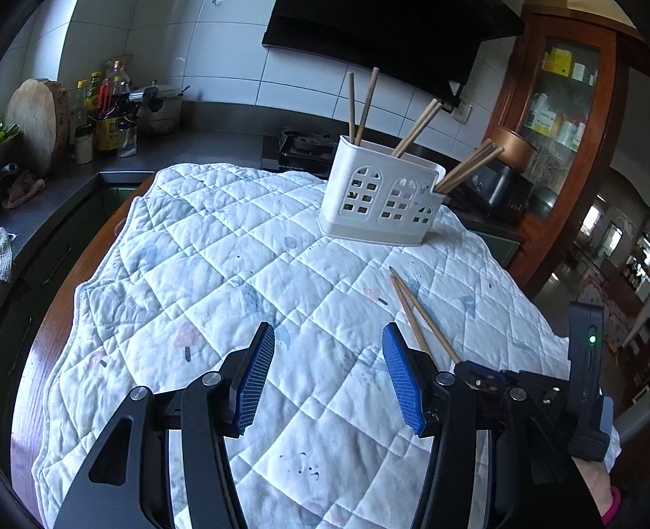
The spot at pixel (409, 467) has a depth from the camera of 15.0cm.
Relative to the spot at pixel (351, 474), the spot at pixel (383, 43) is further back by 58.7cm.
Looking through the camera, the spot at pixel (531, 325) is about 34.5cm away.
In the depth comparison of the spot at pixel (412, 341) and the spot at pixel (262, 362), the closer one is the spot at pixel (262, 362).
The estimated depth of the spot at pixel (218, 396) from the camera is 7.0cm.
